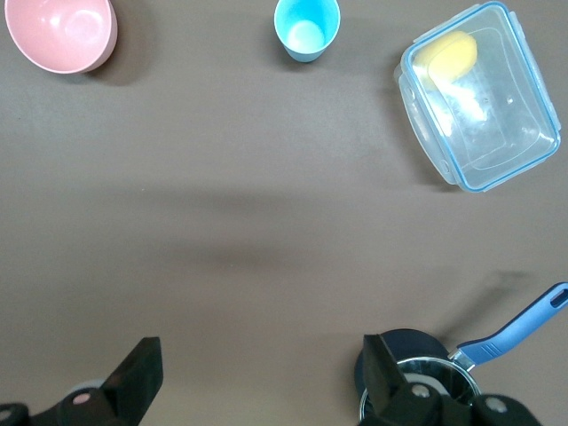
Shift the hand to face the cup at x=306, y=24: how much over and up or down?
right by 1.7 inches and up by 11.2 inches
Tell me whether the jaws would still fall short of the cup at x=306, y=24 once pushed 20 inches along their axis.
nope
